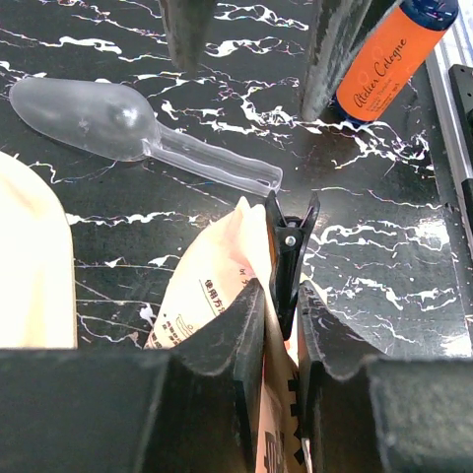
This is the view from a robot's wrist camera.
Measured along the approach axis, the fingertips are short of the translucent scoop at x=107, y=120 by 7.1 inches.
To grasp the translucent scoop, the jaws have to slide left.
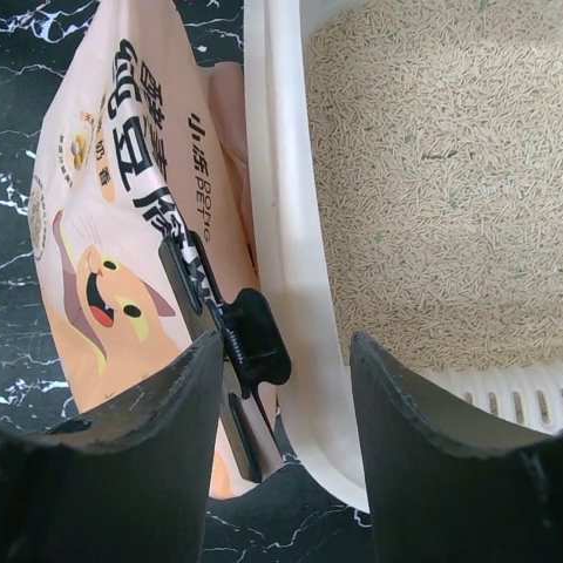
Measured along the approach axis, the fingertips are short of the bag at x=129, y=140 by 3.1 inches.
To grasp the bag, the jaws have to slide left.
